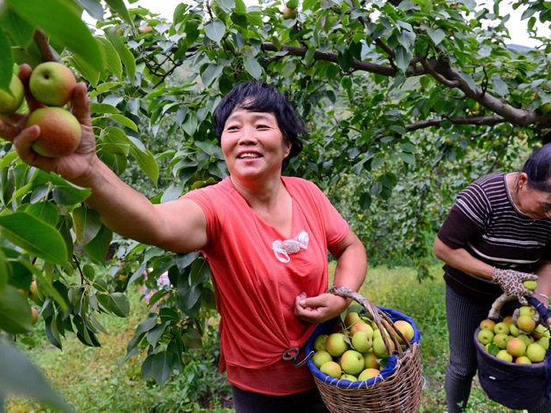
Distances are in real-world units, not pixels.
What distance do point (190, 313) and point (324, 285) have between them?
533 mm

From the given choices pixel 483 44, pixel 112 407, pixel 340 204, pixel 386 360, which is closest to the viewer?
pixel 386 360

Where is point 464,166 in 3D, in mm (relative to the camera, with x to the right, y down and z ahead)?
(1939, -408, 4146)

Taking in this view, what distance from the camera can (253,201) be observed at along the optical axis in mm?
1378

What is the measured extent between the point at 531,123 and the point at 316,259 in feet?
5.80

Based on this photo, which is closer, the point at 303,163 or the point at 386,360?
the point at 386,360

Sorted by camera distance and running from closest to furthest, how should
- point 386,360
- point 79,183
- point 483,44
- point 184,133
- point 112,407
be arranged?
point 79,183
point 386,360
point 184,133
point 483,44
point 112,407

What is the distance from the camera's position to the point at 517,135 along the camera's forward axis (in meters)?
3.19

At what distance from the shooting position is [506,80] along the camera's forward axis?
2315 mm

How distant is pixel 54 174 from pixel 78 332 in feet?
2.66

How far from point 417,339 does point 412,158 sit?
1093 mm

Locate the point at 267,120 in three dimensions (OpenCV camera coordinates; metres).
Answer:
(-0.03, -0.29, 1.36)

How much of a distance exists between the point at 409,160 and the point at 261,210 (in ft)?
3.71

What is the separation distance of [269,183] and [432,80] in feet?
7.47

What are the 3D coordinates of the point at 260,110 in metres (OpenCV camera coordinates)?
(-0.05, -0.32, 1.36)

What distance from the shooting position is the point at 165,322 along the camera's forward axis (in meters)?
1.65

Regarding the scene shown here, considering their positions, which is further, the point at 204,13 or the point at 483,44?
the point at 483,44

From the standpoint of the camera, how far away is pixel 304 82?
8.11 feet

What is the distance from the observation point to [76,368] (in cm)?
370

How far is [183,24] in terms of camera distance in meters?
1.56

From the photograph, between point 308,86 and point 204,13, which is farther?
point 308,86

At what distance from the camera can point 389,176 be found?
239 centimetres

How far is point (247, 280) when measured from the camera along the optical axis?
1.25 meters
